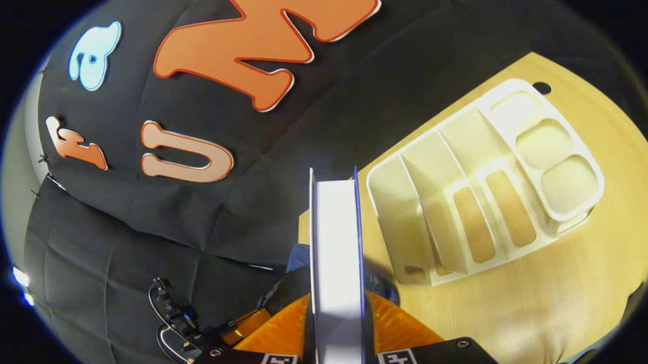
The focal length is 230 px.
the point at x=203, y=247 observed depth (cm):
80.6
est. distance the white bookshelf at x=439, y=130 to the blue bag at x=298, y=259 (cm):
54.5
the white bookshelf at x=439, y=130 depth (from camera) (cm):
31.9
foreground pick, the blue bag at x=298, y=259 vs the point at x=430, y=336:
point at x=430, y=336
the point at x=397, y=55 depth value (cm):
36.4
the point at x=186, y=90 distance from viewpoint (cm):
37.6
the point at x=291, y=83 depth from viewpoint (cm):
40.9
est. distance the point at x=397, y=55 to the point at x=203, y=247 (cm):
99.4
